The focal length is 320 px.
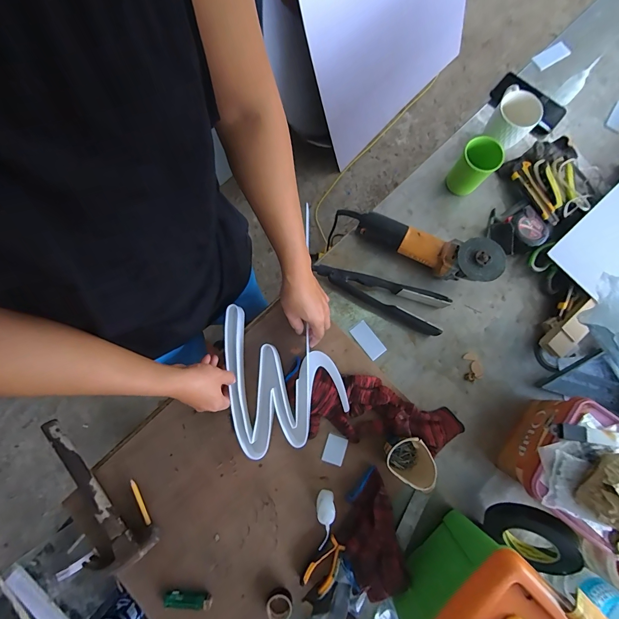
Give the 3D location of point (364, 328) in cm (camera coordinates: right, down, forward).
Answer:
(11.3, 3.9, 67.0)

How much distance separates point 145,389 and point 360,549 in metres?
0.446

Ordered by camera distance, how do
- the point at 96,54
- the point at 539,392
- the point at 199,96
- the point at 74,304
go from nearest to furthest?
the point at 96,54, the point at 199,96, the point at 74,304, the point at 539,392

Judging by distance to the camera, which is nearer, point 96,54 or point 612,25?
point 96,54

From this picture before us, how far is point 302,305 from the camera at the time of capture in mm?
535

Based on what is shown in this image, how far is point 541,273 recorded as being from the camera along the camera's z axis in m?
0.697

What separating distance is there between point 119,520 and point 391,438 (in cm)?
50.5

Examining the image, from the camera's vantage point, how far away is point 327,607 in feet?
1.836

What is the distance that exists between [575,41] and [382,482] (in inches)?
42.47

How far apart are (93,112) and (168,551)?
67.8 cm

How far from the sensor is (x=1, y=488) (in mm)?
1290

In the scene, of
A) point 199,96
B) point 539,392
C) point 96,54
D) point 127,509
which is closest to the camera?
point 96,54

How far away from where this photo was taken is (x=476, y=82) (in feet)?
5.099

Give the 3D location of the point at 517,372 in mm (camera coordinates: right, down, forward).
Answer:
(428, 129, 667)

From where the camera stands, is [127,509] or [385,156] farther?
[385,156]

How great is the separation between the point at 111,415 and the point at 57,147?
4.757ft

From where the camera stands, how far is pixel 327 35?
1.254 metres

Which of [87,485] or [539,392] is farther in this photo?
[539,392]

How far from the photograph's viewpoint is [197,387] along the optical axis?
504 millimetres

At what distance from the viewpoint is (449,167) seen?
2.380ft

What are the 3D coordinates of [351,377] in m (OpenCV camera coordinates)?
(0.081, 0.132, 0.627)

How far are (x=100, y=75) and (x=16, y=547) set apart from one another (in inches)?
70.11

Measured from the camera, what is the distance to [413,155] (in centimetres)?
149.5
